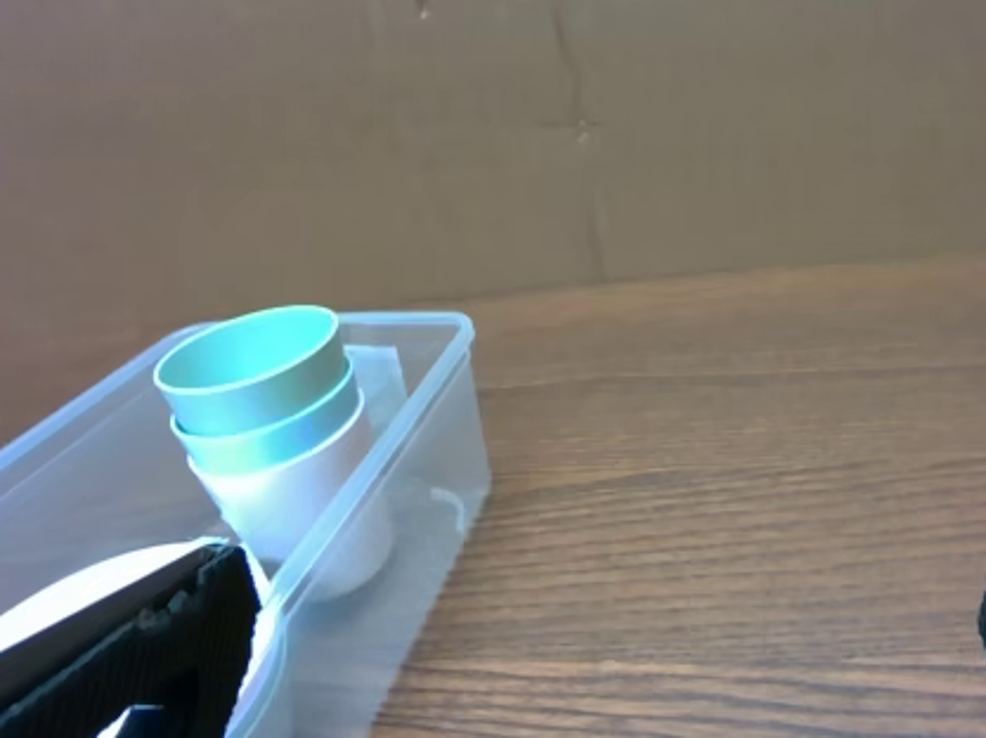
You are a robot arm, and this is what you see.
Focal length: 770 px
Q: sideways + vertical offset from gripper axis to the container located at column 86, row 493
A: Left 24.9 centimetres / down 15.8 centimetres.
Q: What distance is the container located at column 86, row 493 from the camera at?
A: 36.1 centimetres.
